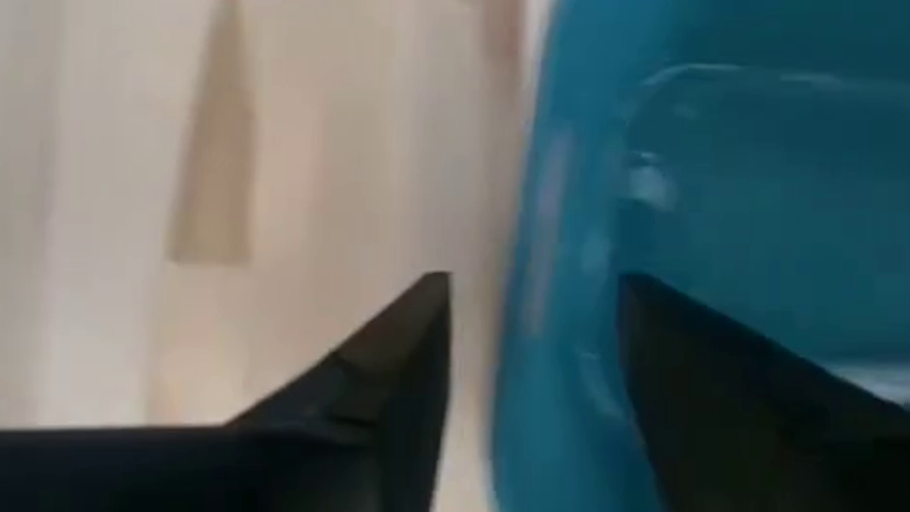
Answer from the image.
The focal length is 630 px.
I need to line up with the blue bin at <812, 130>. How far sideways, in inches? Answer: I'd say 3.4 in right.
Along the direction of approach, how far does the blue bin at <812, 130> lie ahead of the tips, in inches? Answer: Approx. 3.3 in.
